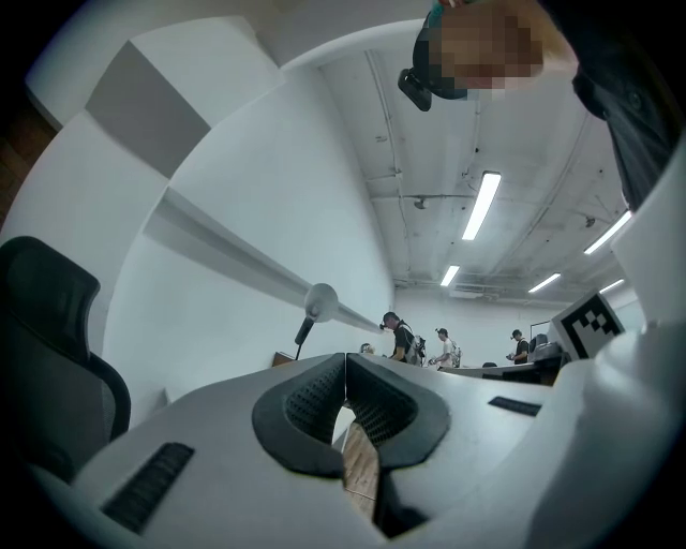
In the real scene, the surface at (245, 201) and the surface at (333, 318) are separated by 1.42 m, point to point.
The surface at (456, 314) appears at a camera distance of 4.39 m.
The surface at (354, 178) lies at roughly 1.59 m from the camera.
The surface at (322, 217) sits 1.11 m from the camera.
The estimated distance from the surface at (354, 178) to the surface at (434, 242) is 2.38 m.
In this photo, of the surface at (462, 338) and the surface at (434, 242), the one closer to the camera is the surface at (434, 242).
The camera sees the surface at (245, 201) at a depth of 0.58 m.
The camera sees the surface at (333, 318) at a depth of 1.72 m.
